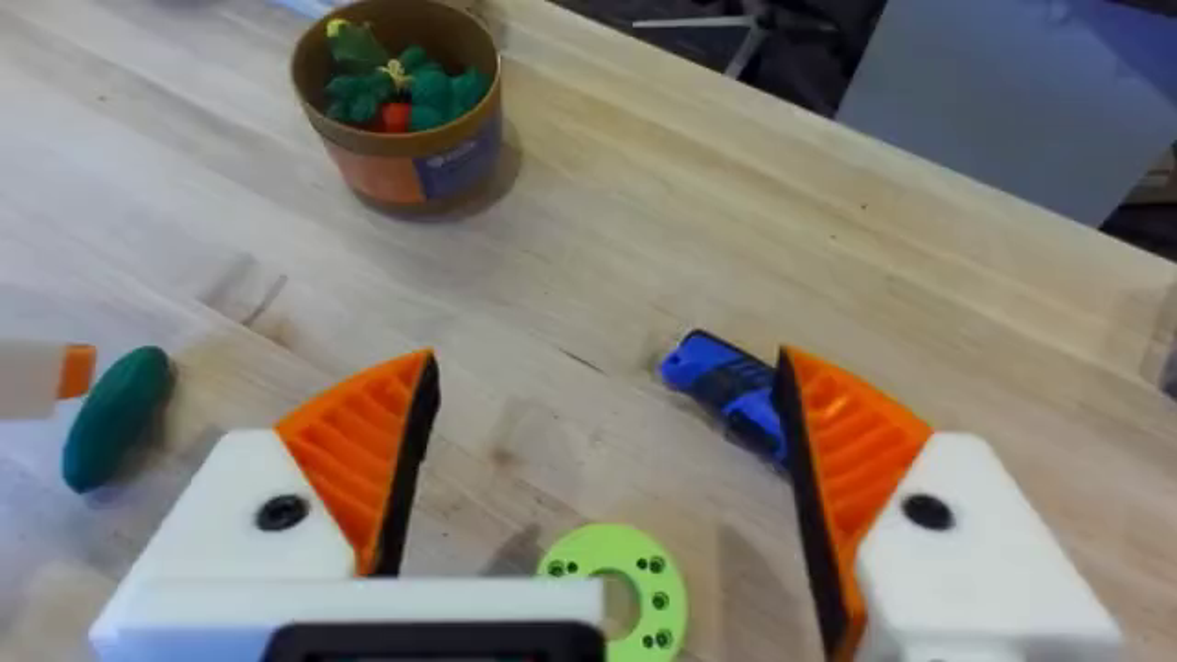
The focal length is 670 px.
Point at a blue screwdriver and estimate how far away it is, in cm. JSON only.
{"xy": [725, 385], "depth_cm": 42.8}
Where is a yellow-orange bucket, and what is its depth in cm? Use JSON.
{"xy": [399, 102], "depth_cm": 47.2}
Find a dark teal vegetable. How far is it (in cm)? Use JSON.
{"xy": [113, 414], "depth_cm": 39.4}
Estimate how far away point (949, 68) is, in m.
1.347
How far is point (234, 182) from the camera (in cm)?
51.4
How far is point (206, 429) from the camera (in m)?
0.422
